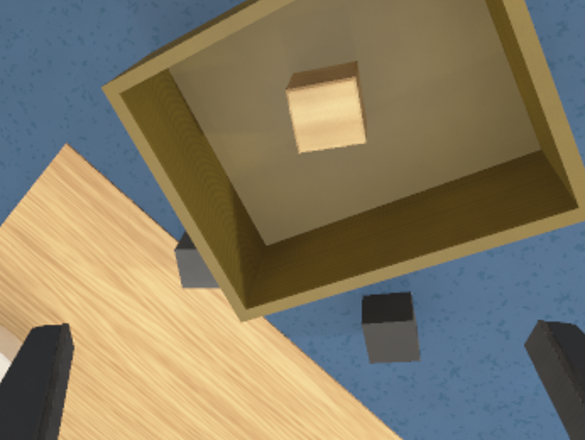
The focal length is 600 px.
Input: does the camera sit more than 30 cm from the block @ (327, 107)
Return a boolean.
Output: false
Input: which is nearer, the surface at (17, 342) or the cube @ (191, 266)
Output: the cube @ (191, 266)
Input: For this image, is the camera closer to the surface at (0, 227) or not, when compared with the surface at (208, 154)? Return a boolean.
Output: false
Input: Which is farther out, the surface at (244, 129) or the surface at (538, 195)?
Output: the surface at (244, 129)
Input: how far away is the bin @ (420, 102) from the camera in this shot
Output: 28.0 cm
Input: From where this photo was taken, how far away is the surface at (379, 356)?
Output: 32.2 cm
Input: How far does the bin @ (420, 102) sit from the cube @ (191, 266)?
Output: 13.8 cm
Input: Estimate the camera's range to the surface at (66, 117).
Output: 30.7 cm
